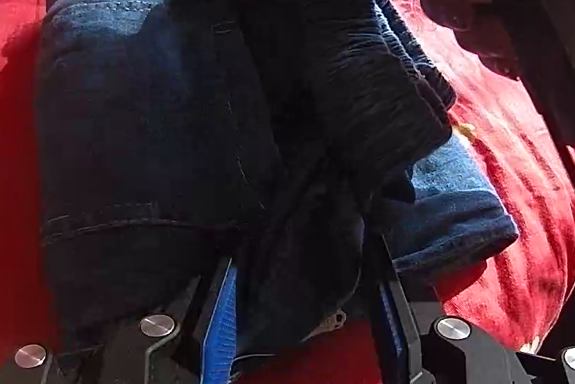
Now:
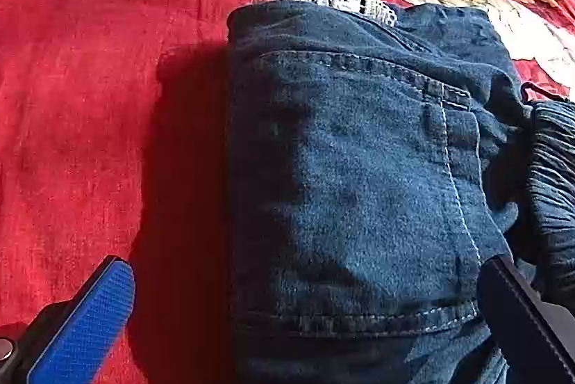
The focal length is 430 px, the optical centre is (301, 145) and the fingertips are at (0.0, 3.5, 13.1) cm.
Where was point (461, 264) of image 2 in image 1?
[229, 153]
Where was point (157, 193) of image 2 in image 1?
out of view
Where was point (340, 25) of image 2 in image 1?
out of view
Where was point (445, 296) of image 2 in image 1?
[218, 186]
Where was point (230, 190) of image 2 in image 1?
[38, 128]
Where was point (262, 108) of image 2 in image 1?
[55, 50]
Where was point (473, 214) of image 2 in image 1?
[246, 110]
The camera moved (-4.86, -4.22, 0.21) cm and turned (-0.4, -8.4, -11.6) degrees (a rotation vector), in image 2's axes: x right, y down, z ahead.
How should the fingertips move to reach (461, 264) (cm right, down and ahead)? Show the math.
Same point in image 1: (229, 153)
Lens distortion: too large to triangulate
Depth ≈ 12.3 cm
Right of the camera ≈ 4.9 cm
Down from the camera ≈ 3.7 cm
Offset = (right, down, depth) - fingertips = (4.9, 3.7, 12.3) - (0.0, 3.5, 13.1) = (4.9, 0.2, -0.8) cm
Would closing now pinch that exact spot? maybe
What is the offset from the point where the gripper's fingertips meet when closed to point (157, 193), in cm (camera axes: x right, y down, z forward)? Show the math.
Same point in image 1: out of view, so can't triangulate
Depth ≈ 16.2 cm
Right of the camera ≈ -5.7 cm
Down from the camera ≈ 1.9 cm
Offset = (right, down, depth) - fingertips = (-5.7, 1.9, 16.2) - (0.0, 3.5, 13.1) = (-5.7, -1.6, 3.1) cm
Would closing now pinch that exact spot? no
